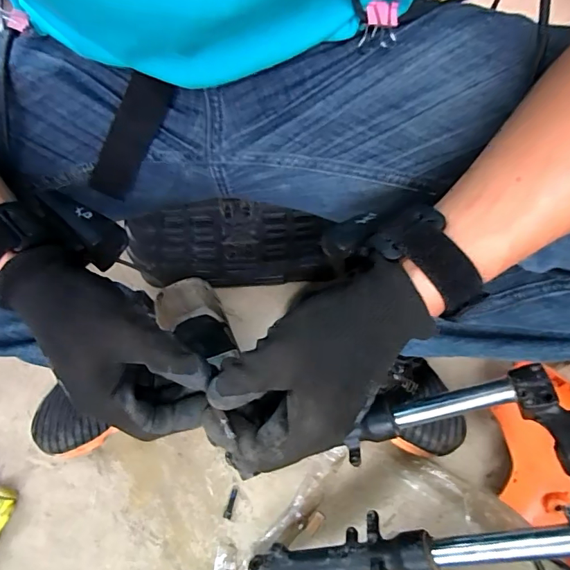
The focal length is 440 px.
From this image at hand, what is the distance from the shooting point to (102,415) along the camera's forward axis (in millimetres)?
249

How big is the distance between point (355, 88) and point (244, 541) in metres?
0.503

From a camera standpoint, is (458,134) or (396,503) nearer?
(458,134)

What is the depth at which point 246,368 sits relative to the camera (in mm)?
245

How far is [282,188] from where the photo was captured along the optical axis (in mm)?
390

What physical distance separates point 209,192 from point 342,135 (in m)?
0.133

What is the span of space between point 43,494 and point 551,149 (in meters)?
0.621

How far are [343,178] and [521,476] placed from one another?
0.424m

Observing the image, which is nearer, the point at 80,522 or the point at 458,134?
the point at 458,134

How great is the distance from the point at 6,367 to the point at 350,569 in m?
0.524

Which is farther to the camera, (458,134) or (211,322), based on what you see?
(211,322)

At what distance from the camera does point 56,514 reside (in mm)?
505

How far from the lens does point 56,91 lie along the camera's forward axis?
0.327 meters

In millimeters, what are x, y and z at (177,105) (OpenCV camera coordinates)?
(-83, -133, 337)

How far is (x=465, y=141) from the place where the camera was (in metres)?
0.320

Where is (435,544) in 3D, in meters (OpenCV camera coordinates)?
(0.145, 0.254, 0.418)

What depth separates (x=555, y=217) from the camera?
0.228 m

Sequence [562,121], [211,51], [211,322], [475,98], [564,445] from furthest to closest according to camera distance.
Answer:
[564,445] → [211,322] → [475,98] → [211,51] → [562,121]

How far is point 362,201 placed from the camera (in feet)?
1.208

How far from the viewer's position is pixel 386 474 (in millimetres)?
563

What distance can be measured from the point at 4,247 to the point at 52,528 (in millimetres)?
436

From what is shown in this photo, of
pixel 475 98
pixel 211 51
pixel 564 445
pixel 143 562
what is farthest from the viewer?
pixel 143 562

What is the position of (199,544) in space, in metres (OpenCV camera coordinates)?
(-0.108, 0.327, 0.506)
